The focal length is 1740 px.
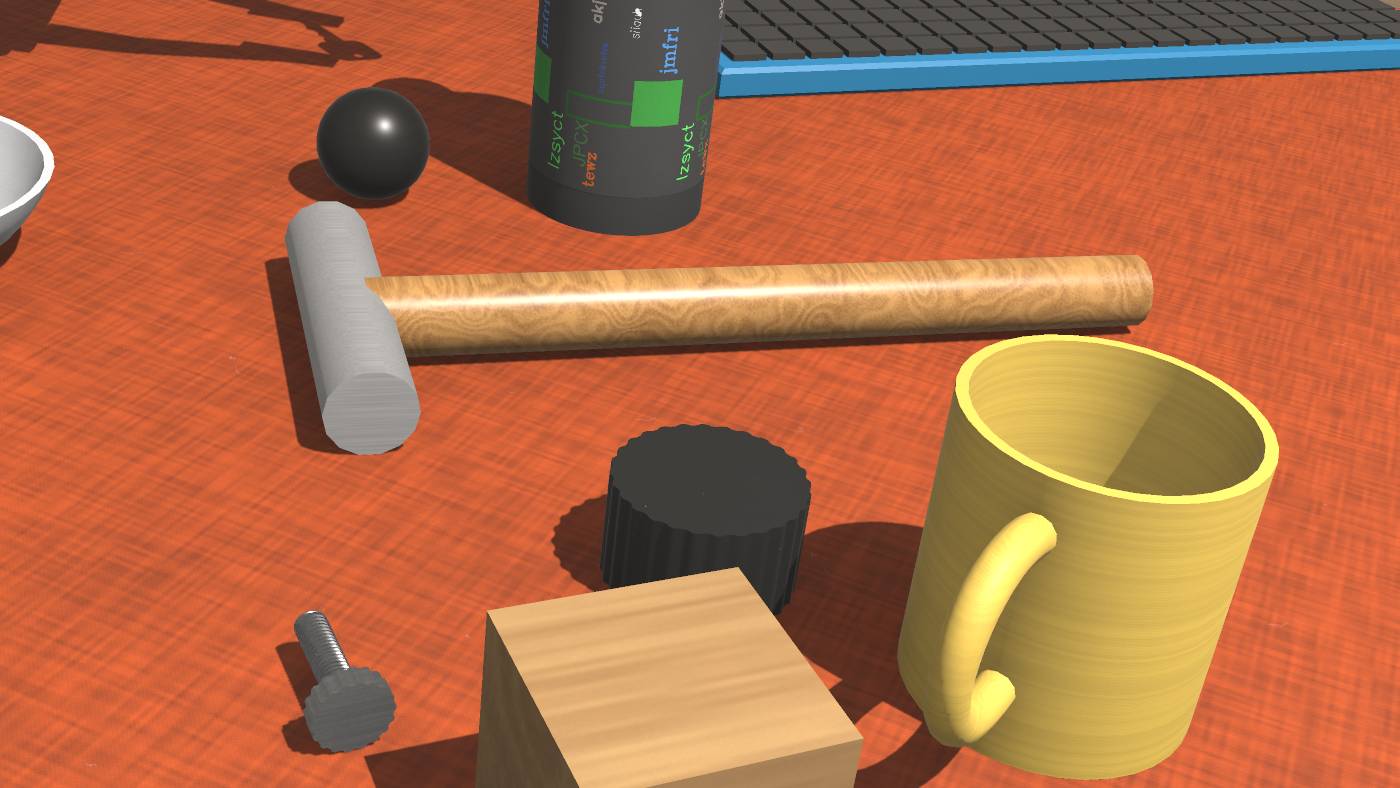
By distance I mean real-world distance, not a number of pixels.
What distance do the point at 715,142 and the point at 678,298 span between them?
0.612 ft

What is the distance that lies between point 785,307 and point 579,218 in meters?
0.107

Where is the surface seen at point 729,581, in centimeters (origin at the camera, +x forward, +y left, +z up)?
(35.9, -0.6, -3.9)

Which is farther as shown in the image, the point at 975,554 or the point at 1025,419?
the point at 1025,419

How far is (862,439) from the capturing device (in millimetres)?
522

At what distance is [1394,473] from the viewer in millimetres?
541

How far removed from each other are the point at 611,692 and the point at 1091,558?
112mm

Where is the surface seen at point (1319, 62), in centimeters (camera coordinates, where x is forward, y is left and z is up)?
(88.1, -31.4, 16.8)

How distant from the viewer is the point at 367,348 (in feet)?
1.581

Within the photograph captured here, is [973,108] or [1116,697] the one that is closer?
[1116,697]

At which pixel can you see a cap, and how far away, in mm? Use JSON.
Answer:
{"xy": [705, 510], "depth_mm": 426}

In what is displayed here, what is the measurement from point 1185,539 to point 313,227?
29.8 cm

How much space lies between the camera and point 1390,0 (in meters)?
4.181

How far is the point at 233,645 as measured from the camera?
408mm

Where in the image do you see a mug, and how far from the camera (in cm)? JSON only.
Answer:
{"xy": [1089, 552], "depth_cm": 37.1}

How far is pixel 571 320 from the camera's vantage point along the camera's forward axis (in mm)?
531

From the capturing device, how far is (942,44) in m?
0.802

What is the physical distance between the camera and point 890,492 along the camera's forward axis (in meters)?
0.498
